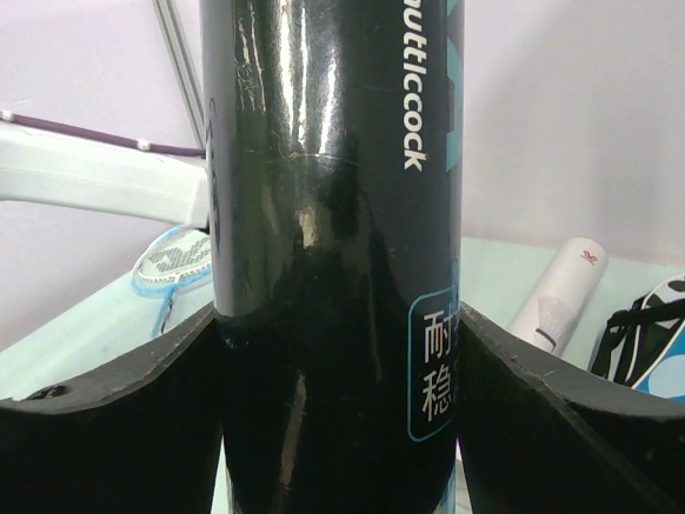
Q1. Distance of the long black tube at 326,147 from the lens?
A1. Approximately 8.9 cm.

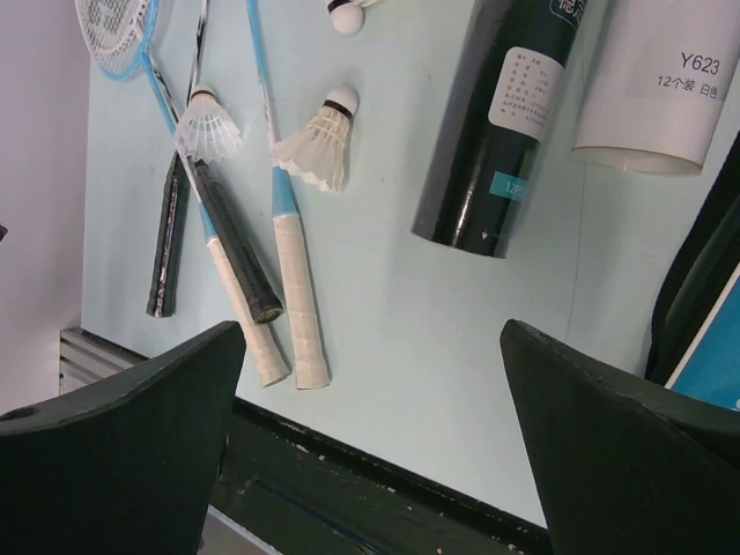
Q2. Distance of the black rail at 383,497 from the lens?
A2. Approximately 38.7 cm.

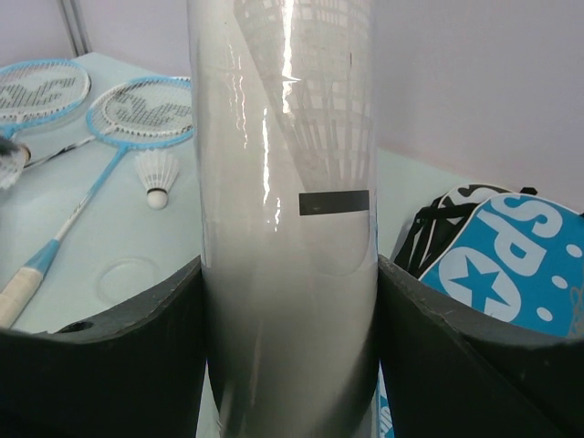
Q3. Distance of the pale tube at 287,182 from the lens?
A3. Approximately 9.8 cm.

